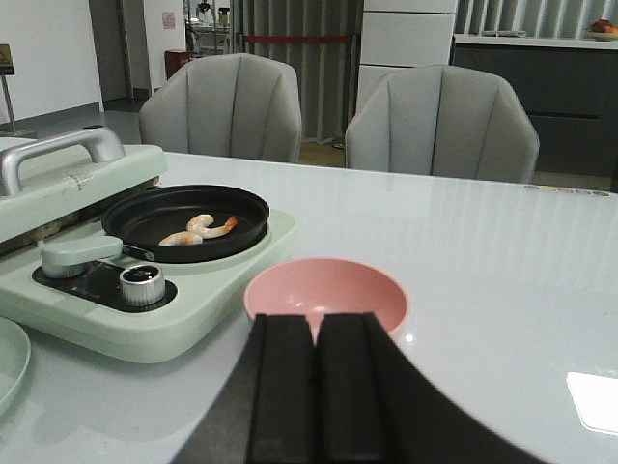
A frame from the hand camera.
The estimated distance from the pink round bowl at pixel (328, 295) to point (307, 170) is 49.9 cm.
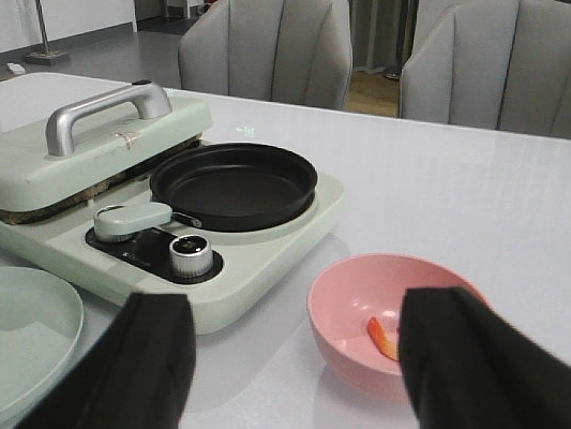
The estimated distance from the bowl at pixel (391, 317) to point (249, 235) is 13.5 cm.
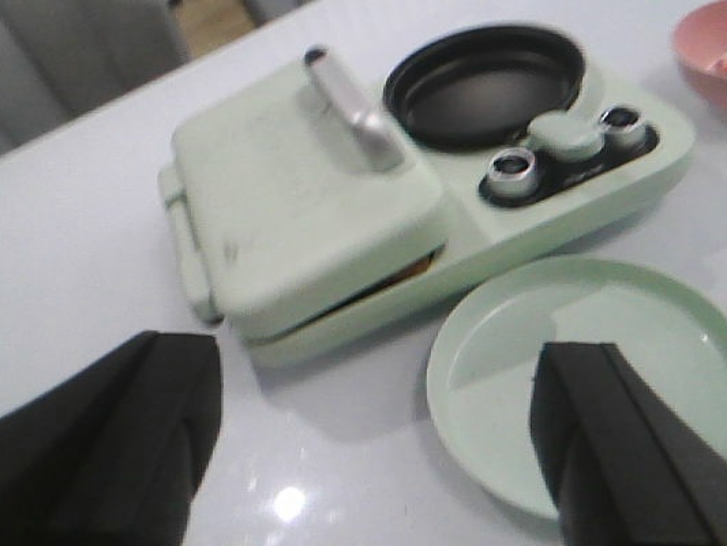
The estimated distance from the green plate at pixel (499, 378) to point (158, 115) is 55.0 cm.
